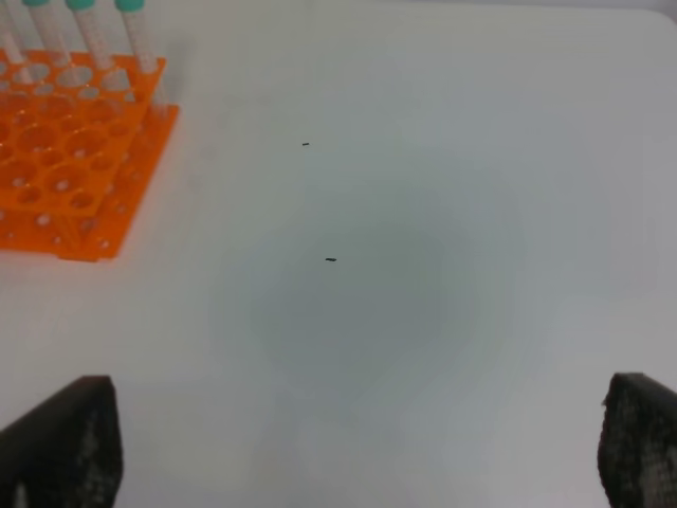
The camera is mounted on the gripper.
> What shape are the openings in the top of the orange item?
The openings are round.
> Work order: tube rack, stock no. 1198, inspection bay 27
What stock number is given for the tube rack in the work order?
The stock number is 1198.
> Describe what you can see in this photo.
A mostly bare, pale table or bench top fills the view, with two small dark marks near the middle. At the upper left is an orange rack holding a row of tubes with teal caps. Dark, blurry gripper fingers show at the two lower corners.
> please estimate depth for point (169,176)
53.0 cm
> From this vantage point, how far off is point (382,303)?
44.6 cm
> Point (656,42) further away than the rack at (74,160)? True or false?
true
> distance from camera to point (287,72)?
61.6 cm
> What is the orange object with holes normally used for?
Holding test tubes upright
